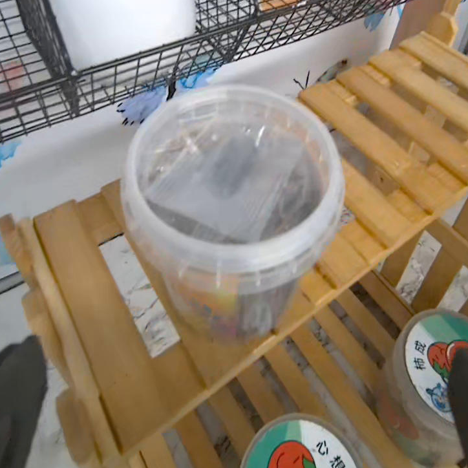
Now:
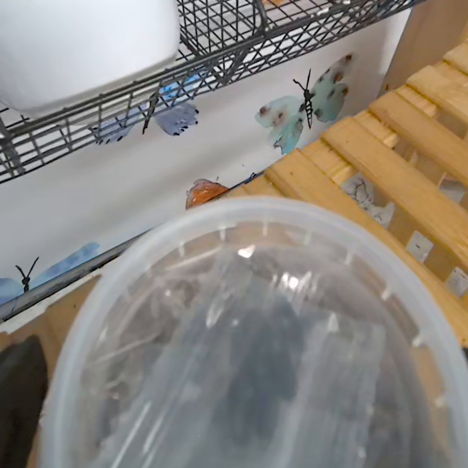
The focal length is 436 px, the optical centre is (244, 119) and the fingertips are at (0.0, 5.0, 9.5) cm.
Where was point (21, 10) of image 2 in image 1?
out of view
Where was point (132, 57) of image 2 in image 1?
[159, 34]
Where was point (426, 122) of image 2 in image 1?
[380, 89]
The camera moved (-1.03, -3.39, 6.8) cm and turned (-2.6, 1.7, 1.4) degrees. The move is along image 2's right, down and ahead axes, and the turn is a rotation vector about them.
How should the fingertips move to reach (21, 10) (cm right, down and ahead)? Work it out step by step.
Same point in image 1: out of view, so can't triangulate
Depth by eye ~ 15.1 cm
Right of the camera ~ -7.7 cm
Down from the camera ~ -3.5 cm
From the fingertips = (right, down, depth) - fingertips = (-7.7, -3.5, 15.1) - (0.0, 5.0, 9.5) = (-7.7, -8.5, 5.6) cm
Between the fingers? no
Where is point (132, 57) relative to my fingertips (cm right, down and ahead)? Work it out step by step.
Same point in image 1: (159, 34)
Lens distortion: small, but non-square pixels can throw off triangulation
Depth by eye ~ 18.2 cm
Right of the camera ~ -4.7 cm
Down from the camera ~ -2.4 cm
From the fingertips = (right, down, depth) - fingertips = (-4.7, -2.4, 18.2) - (0.0, 5.0, 9.5) = (-4.7, -7.4, 8.7) cm
Between the fingers? no
